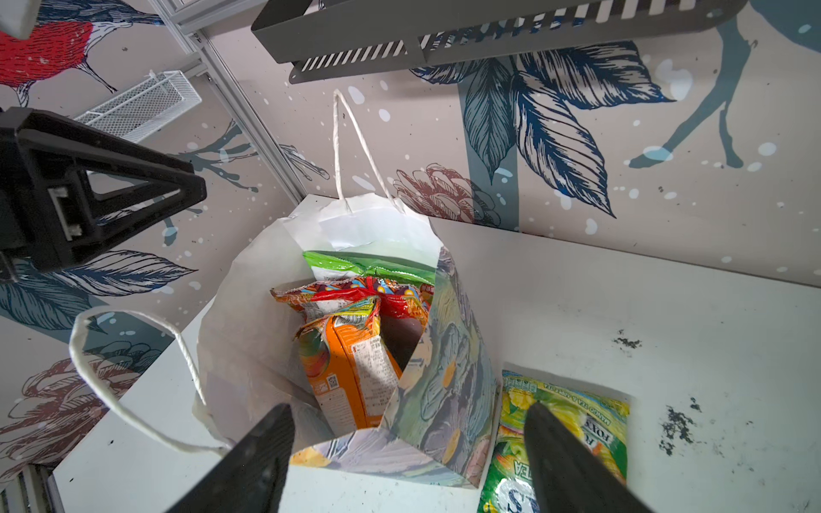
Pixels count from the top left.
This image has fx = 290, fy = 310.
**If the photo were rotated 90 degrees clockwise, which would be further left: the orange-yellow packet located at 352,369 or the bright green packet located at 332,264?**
the orange-yellow packet

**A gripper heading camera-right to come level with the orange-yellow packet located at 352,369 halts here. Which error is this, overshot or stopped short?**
overshot

